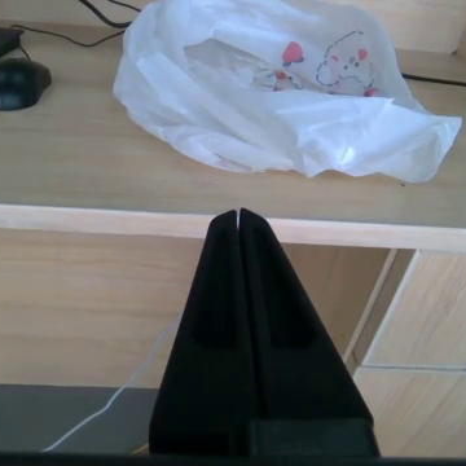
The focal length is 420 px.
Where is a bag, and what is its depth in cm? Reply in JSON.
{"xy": [255, 97], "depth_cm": 23.9}
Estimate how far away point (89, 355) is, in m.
1.076
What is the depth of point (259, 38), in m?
0.479
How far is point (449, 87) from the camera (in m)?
0.511
